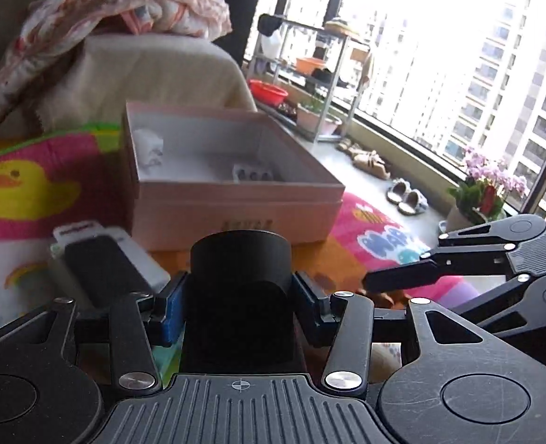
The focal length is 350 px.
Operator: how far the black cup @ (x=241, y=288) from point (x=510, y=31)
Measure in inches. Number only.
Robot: 99.1
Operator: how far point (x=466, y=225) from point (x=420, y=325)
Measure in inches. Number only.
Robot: 70.3
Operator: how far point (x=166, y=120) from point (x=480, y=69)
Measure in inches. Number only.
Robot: 92.4
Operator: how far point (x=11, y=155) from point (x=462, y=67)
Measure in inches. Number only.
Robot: 99.9
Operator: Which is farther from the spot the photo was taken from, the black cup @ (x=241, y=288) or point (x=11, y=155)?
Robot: point (x=11, y=155)
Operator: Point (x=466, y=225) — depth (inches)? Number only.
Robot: 62.7
